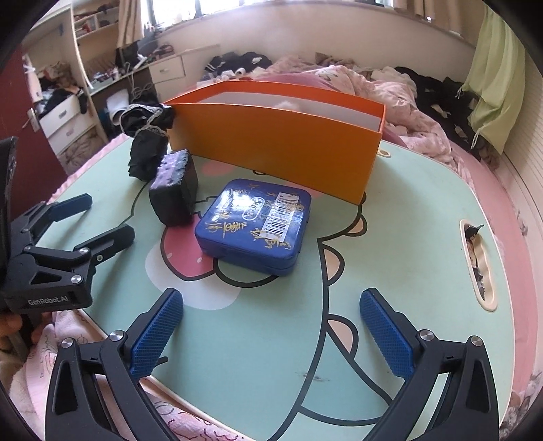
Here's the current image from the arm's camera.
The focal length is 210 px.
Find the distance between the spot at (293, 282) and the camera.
The depth is 12.1 cm.
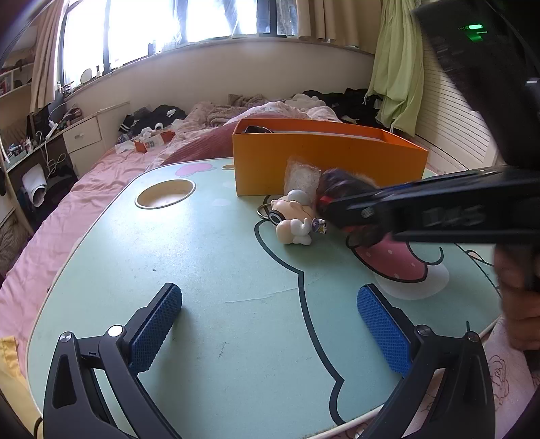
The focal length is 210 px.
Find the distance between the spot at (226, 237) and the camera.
The depth is 16.2 cm.
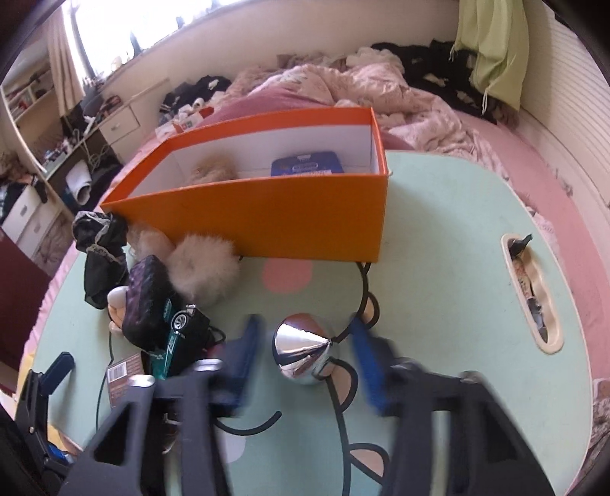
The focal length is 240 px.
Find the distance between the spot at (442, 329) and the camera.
The depth is 11.4 cm.
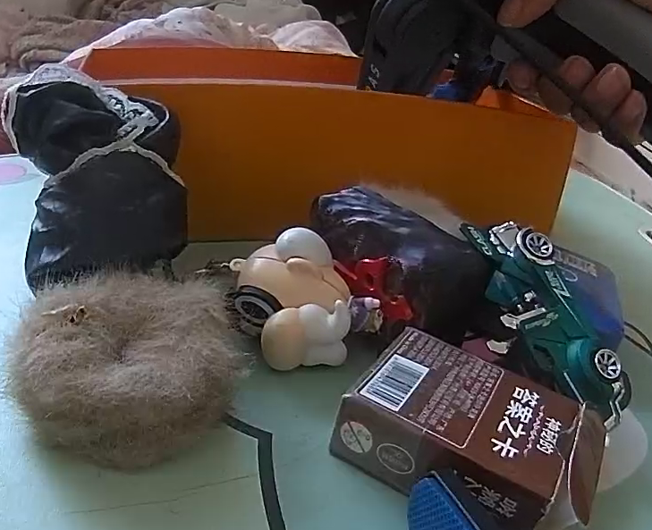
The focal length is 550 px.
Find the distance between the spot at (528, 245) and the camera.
The depth is 16.2 cm.
